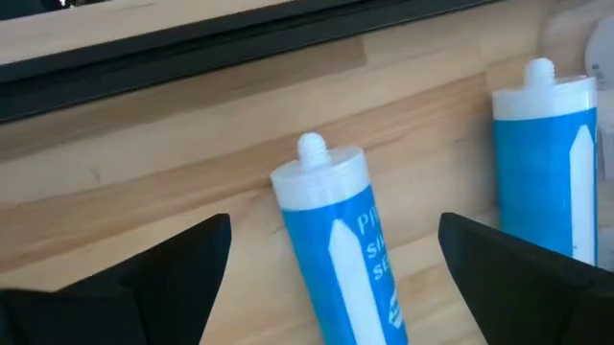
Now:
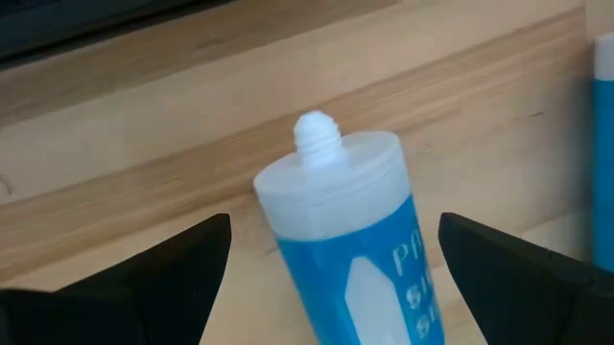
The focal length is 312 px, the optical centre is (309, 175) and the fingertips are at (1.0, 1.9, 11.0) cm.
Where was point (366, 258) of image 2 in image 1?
[341, 222]
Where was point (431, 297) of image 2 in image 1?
[384, 253]
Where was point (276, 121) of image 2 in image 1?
[276, 140]
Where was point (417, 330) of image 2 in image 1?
[374, 273]
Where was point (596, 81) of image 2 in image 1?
[495, 121]
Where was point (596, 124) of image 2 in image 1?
[495, 148]
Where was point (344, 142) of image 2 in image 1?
[329, 152]
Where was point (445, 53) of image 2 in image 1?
[395, 98]
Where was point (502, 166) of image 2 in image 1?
[435, 175]
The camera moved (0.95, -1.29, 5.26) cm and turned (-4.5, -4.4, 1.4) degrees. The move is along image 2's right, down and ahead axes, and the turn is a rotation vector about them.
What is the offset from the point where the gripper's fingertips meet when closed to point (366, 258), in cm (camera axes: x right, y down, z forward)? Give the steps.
Match in image 1: (341, 222)
Lens distortion: small
Corrected for the turn = (341, 222) rotated by (4.5, 4.4, -1.4) degrees = (366, 196)
Shift in y = 196 − 258 = -62 px
Pixels from centre = 196 − 175 = 21 px
Depth = (focal length × move down − pixels from centre × move ahead) ÷ shift = (312 × (-1.29) − 21 × 5.26) ÷ (-62) = (-402.48 − 110.46) ÷ (-62) = -512.94 ÷ (-62) = 8.3 cm
Right of the camera = (x − centre x) × depth ÷ focal length = (366 − 309) × 8.3 ÷ 312 = 1.5 cm
Down from the camera = (y − centre y) × depth ÷ focal length = (258 − 175) × 8.3 ÷ 312 = 2.2 cm
From the fingertips = (right, down, depth) − fingertips = (1.5, 2.2, 8.3) − (1.0, 1.9, 11.0) = (0.5, 0.3, -2.7) cm
Between the fingers? maybe
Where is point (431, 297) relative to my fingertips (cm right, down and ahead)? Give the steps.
Match in image 1: (384, 253)
Lens distortion: small
Corrected for the turn = (384, 253) rotated by (4.5, 4.4, -1.4) degrees = (410, 227)
Shift in y = 227 − 297 = -70 px
Pixels from centre = 227 − 175 = 52 px
Depth = (focal length × move down − pixels from centre × move ahead) ÷ shift = (312 × (-1.29) − 52 × 5.26) ÷ (-70) = (-402.48 − 273.52) ÷ (-70) = -676 ÷ (-70) = 9.7 cm
Right of the camera = (x − centre x) × depth ÷ focal length = (431 − 309) × 9.7 ÷ 312 = 3.8 cm
Down from the camera = (y − centre y) × depth ÷ focal length = (297 − 175) × 9.7 ÷ 312 = 3.8 cm
From the fingertips = (right, down, depth) − fingertips = (3.8, 3.8, 9.7) − (1.0, 1.9, 11.0) = (2.8, 1.9, -1.3) cm
Between the fingers? maybe
